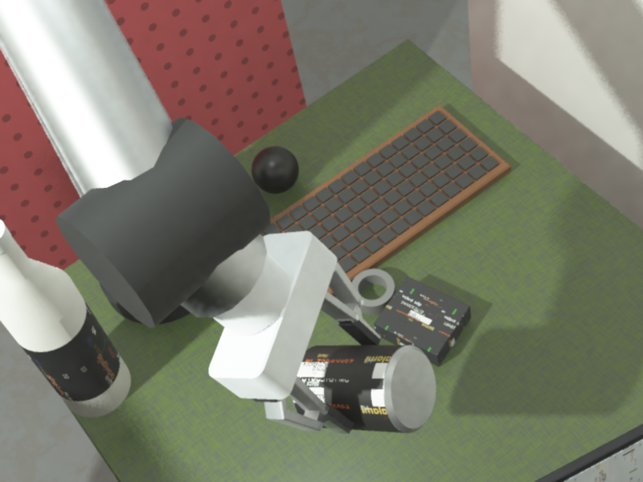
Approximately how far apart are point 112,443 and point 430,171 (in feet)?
1.547

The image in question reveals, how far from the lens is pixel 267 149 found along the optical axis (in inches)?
50.54

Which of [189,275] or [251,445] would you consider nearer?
[189,275]

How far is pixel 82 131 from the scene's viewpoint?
75.7cm

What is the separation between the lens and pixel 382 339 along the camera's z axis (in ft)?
3.869

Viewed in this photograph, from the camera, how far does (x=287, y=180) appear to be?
127.7 centimetres

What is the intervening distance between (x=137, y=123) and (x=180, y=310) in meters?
0.484

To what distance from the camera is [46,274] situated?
1020 millimetres

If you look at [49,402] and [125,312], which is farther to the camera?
[49,402]

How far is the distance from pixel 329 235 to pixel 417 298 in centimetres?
13.8

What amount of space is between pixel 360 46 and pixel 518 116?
1006mm

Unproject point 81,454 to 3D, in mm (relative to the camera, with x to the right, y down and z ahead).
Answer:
(-444, 395, 2020)

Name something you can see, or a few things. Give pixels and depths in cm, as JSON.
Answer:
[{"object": "box", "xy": [423, 320], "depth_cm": 115.4}, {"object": "can", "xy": [372, 385], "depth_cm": 90.6}]

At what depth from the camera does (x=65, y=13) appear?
75.8 centimetres

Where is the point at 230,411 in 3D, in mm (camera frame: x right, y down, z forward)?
(-97, 181, 1158)

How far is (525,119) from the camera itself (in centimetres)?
153.3

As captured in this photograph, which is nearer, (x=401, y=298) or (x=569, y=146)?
(x=401, y=298)

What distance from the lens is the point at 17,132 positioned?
160.2 cm
